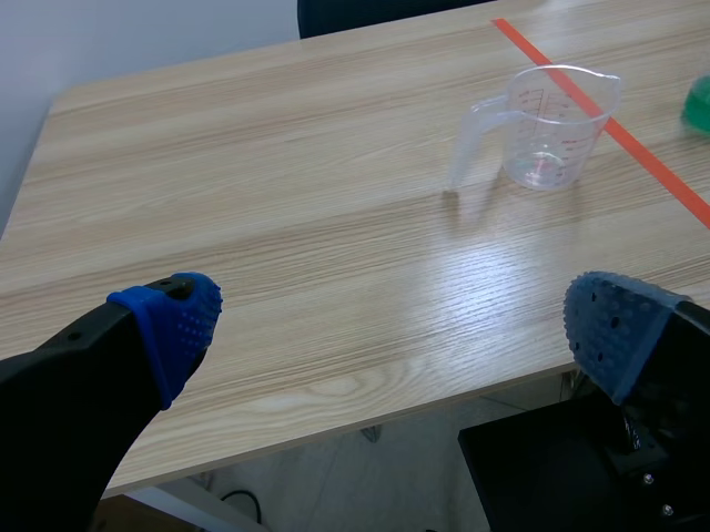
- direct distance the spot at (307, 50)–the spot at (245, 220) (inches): 13.6
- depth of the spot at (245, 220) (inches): 17.0
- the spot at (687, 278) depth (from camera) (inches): 13.8
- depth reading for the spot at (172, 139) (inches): 20.7
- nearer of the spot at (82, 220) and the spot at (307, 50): spot at (82, 220)
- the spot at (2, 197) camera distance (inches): 22.4
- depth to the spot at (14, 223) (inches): 18.0
